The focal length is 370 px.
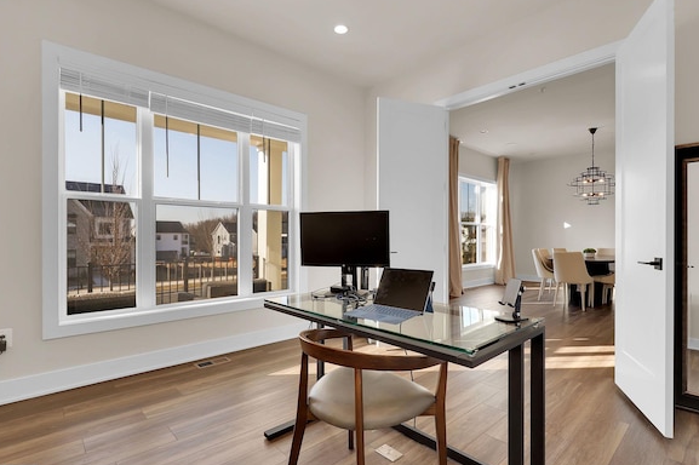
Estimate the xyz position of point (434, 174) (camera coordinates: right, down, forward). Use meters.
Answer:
(0.88, -0.60, 3.84)

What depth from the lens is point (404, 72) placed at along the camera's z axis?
13.6ft

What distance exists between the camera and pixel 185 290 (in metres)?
3.28

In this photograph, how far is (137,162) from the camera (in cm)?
298

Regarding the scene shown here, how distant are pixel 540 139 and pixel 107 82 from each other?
7.06 meters

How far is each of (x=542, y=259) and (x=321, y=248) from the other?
5567mm

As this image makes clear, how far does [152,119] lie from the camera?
119 inches

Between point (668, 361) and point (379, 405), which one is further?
point (668, 361)

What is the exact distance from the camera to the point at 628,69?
99.0 inches

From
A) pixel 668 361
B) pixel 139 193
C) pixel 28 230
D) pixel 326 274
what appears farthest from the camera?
pixel 326 274

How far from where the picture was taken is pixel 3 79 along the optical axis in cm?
233

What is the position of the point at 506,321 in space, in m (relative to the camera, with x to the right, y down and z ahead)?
(0.65, 0.37, 1.53)

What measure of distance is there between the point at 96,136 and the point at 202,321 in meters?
1.73

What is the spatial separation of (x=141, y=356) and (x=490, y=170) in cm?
796

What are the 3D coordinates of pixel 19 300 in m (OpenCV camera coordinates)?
(-2.19, 0.46, 2.38)

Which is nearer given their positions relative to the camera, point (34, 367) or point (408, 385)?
point (408, 385)

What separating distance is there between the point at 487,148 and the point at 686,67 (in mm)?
5639

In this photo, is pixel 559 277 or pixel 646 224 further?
pixel 559 277

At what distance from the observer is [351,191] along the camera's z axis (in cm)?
445

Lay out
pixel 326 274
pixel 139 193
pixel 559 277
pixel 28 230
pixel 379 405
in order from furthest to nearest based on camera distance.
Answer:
pixel 559 277, pixel 326 274, pixel 139 193, pixel 28 230, pixel 379 405

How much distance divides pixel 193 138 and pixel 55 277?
157 cm

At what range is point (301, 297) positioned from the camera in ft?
7.15

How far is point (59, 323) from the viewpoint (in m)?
2.53
